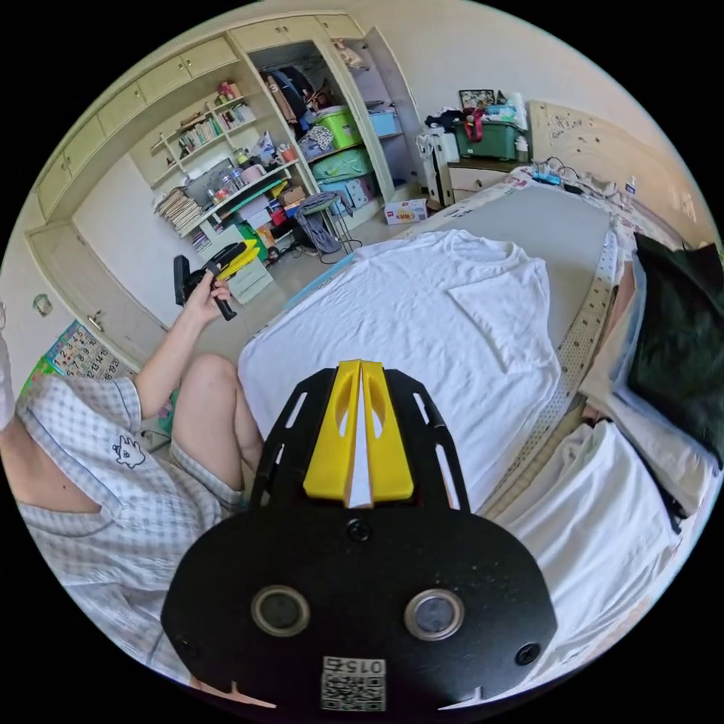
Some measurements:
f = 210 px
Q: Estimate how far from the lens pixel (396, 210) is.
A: Looks like 2.22 meters.
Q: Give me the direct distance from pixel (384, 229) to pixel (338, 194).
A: ~0.79 meters
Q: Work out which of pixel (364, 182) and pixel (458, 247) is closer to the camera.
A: That's pixel (458, 247).
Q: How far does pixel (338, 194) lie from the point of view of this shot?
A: Estimated at 1.81 meters.
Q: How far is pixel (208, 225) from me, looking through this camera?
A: Maybe 1.78 meters.
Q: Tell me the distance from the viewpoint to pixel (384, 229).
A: About 2.40 meters.
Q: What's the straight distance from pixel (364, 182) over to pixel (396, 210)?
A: Around 0.90 meters, point to point.
